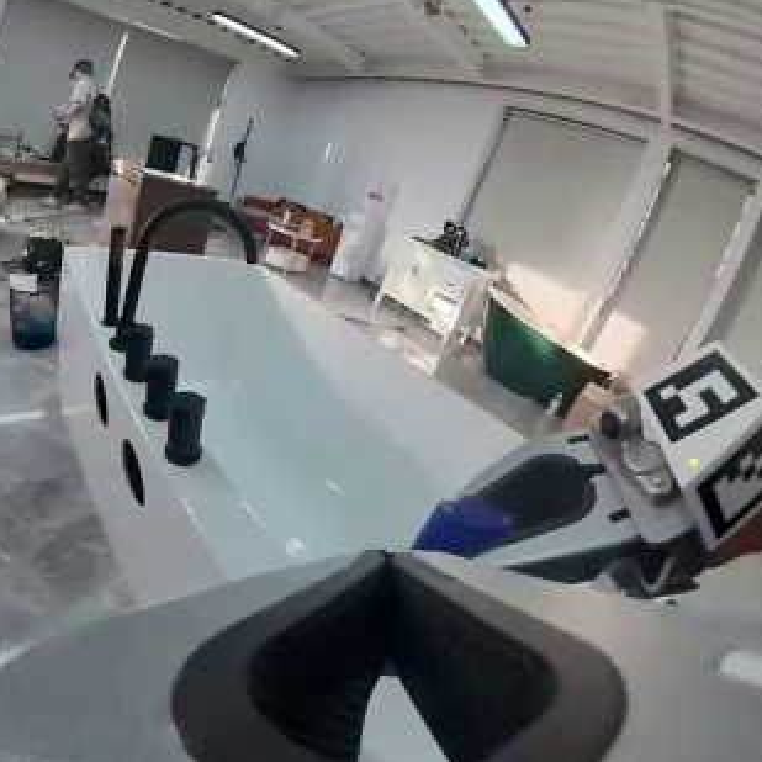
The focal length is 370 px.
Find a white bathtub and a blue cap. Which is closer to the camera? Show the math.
White bathtub: at (314, 450), depth ≈ 120.9 cm
Blue cap: at (467, 528), depth ≈ 20.2 cm
Depths: 20.2 < 120.9
Answer: blue cap
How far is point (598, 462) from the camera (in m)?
0.204
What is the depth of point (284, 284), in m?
1.383
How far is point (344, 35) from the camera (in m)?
3.611
